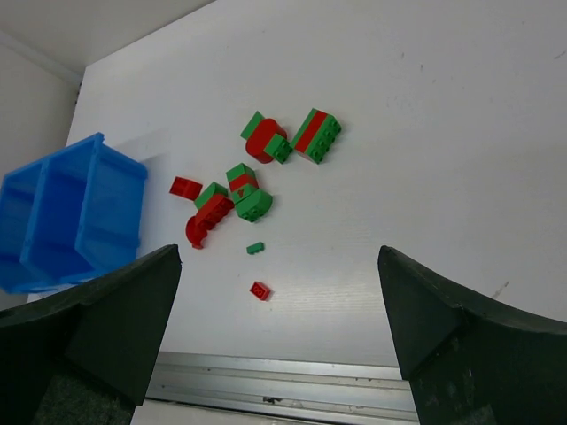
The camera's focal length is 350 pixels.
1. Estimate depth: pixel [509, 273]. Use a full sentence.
Relative to the camera, pixel [509, 273] sits at a depth of 34.8 centimeters.
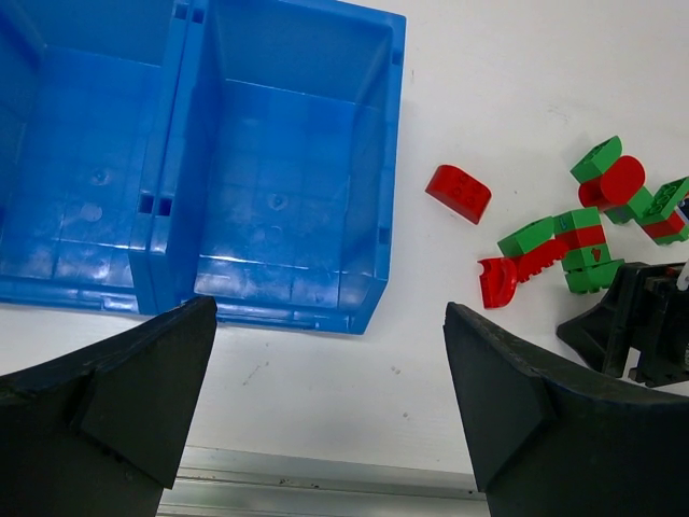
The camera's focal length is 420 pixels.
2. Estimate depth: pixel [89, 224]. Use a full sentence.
Relative to the camera, pixel [89, 224] sits at a depth of 34.8 centimeters.
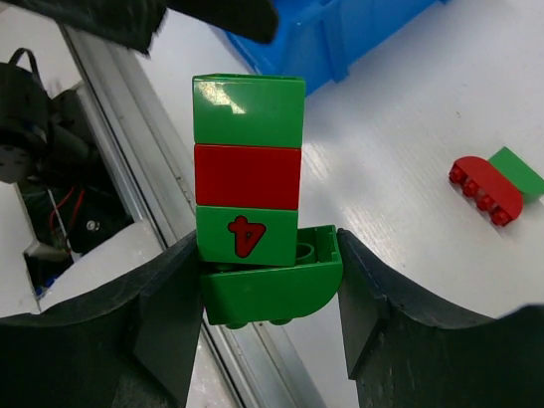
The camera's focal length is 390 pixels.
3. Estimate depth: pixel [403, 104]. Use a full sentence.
Relative to the camera, pixel [403, 104] sits at a depth of 36.6 centimeters.
